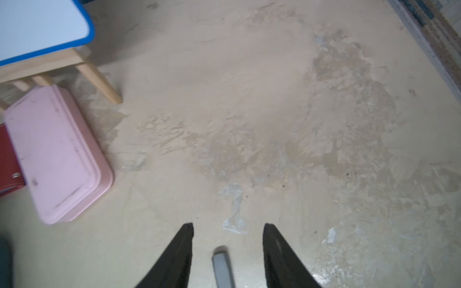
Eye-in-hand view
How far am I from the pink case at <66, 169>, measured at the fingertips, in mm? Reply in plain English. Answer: About 254mm.
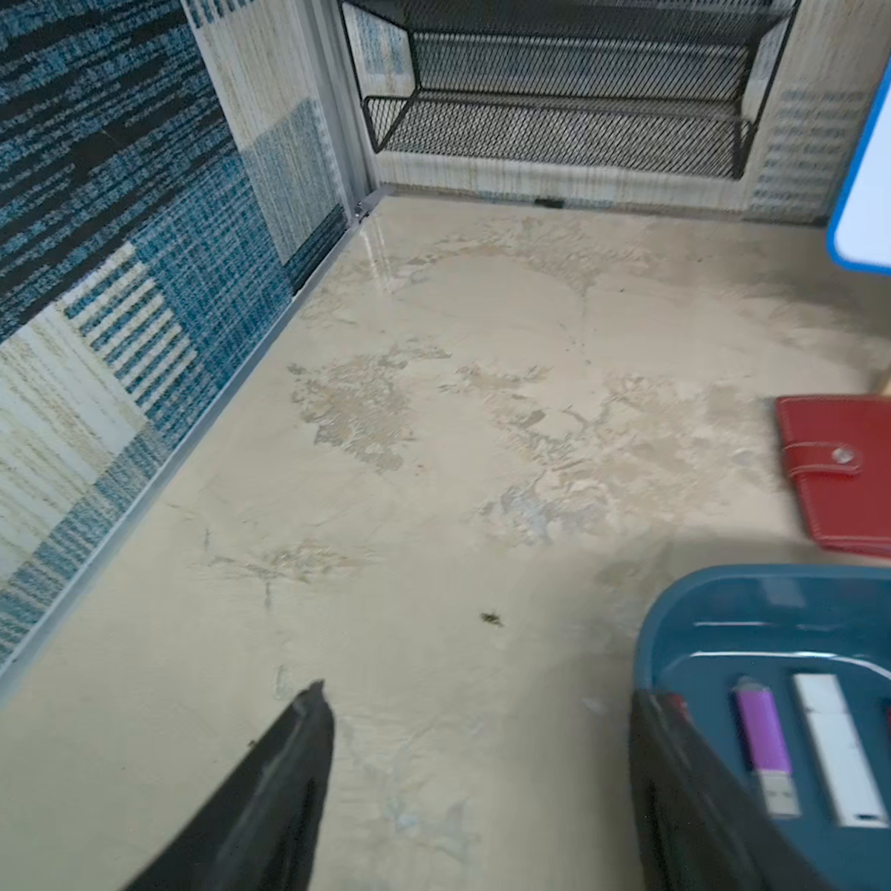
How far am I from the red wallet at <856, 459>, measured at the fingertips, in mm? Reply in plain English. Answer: About 306mm.
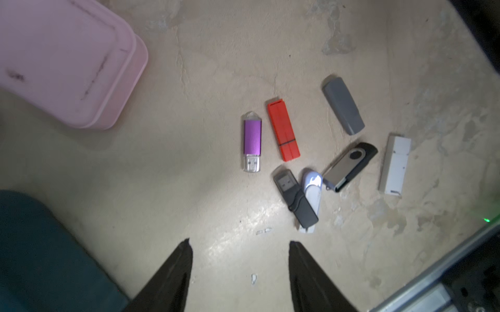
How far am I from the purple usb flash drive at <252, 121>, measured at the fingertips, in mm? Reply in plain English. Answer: About 106mm.
